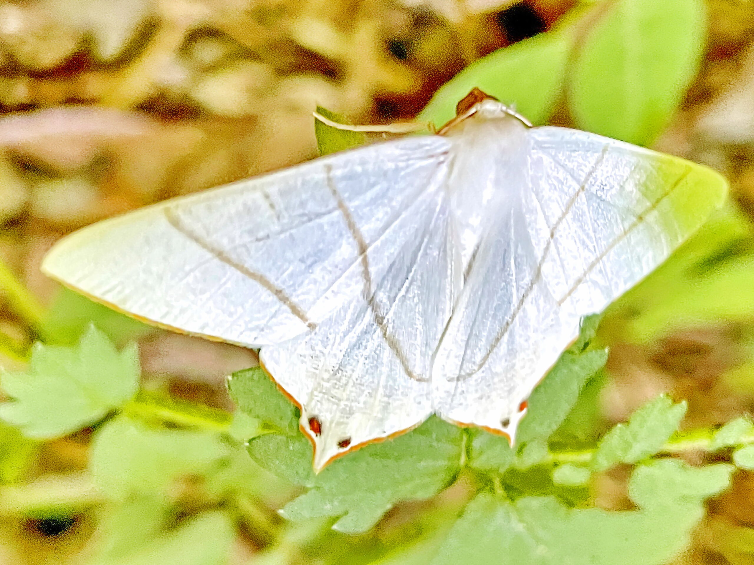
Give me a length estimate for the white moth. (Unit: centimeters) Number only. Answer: 4.8
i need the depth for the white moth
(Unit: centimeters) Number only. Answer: 7.6
